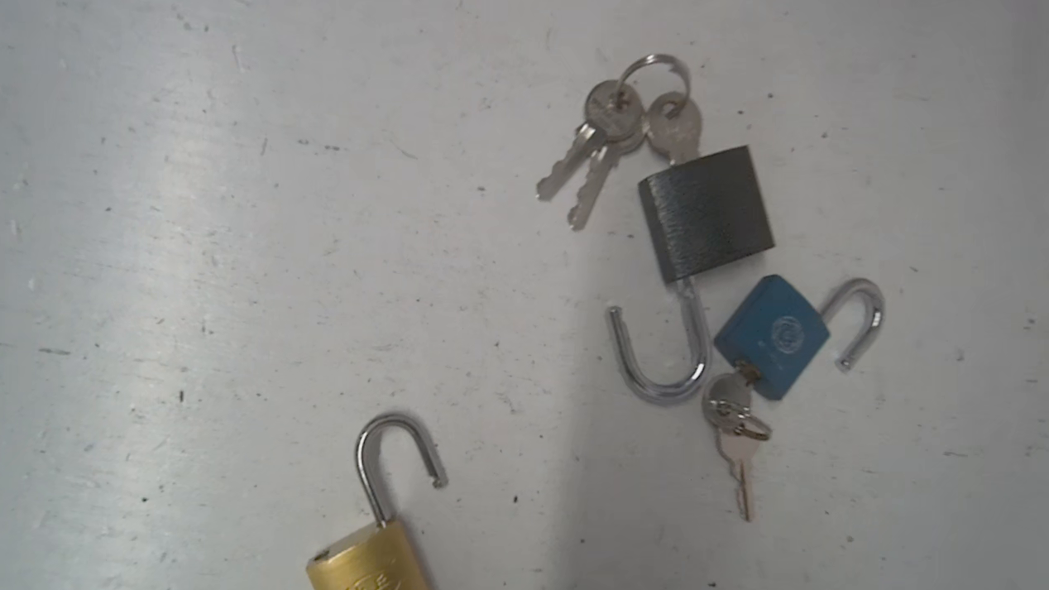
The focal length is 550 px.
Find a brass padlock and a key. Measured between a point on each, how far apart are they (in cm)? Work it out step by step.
Brass padlock: pixel (366, 573), depth ≈ 13.5 cm
Key: pixel (669, 122), depth ≈ 15.8 cm
Offset in the image plane ≈ 13.9 cm
Depth offset = 15.8 − 13.5 = 2.3 cm
Distance = √(offset in the image plane² + depth offset²) = √(13.9² + 2.3²) = 14.1 cm
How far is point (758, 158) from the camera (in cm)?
16.7
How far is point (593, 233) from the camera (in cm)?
15.7
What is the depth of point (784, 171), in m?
0.168
